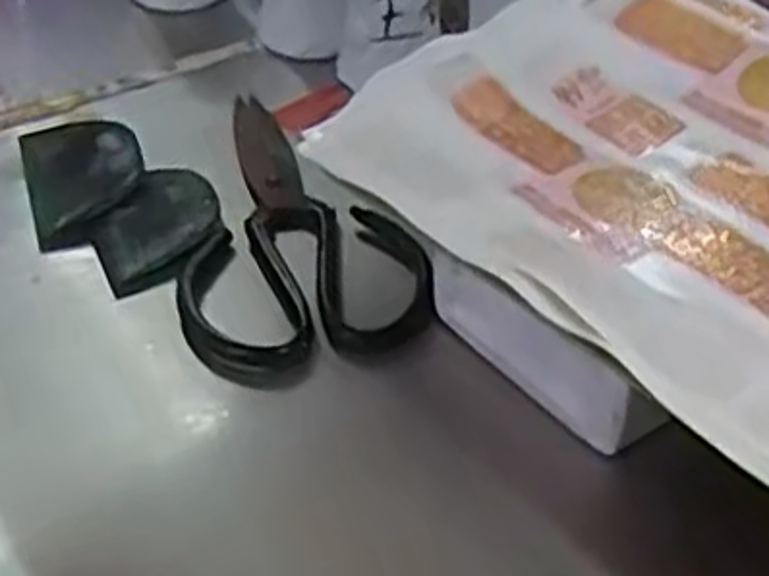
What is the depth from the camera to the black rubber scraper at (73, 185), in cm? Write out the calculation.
Opposite edges: (27, 193), (144, 164)
Actual size across the line of sight ≈ 5.8 cm
Apparent size = sqrt((144 - 27)^2 + (193 - 164)^2) = 121 px
Focal length ≈ 1170 px
Depth = focal length * actual size / apparent size = 1170 * 5.8 / 121 = 56.1 cm
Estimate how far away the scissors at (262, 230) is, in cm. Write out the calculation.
Opposite edges: (255, 96), (255, 386)
Actual size across the line of sight ≈ 13.1 cm
Apparent size = 386 - 96 = 290 px
Depth = focal length * actual size / apparent size = 1170 * 13.1 / 290 = 52.9 cm
